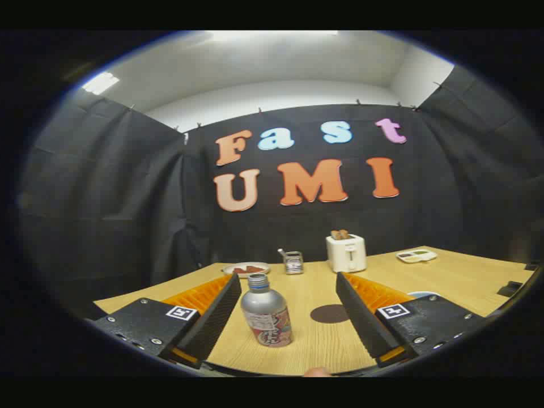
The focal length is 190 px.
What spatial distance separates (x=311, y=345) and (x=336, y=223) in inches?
25.03

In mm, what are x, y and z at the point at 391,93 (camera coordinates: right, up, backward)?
(1049, 1173, -1110)

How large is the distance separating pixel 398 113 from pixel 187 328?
1.269 m

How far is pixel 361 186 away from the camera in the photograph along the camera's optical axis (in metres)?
0.779

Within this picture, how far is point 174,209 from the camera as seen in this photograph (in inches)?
35.67

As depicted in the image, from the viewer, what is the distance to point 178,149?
100.8 centimetres

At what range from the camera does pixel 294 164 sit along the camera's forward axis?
851 mm

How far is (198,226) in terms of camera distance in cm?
91.4

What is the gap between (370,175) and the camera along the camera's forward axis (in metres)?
0.777

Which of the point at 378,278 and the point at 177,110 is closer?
the point at 378,278

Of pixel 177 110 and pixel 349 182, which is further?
pixel 177 110

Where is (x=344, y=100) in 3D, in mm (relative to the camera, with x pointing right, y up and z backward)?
(546, 932, -1140)

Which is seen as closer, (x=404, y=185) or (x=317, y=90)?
(x=404, y=185)

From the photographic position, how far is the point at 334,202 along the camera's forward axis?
0.797 m

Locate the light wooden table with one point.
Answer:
(453, 278)

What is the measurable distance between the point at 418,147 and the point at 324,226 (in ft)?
2.469

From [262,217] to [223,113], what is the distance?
3.317 feet

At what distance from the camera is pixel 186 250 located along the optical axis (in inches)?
34.17
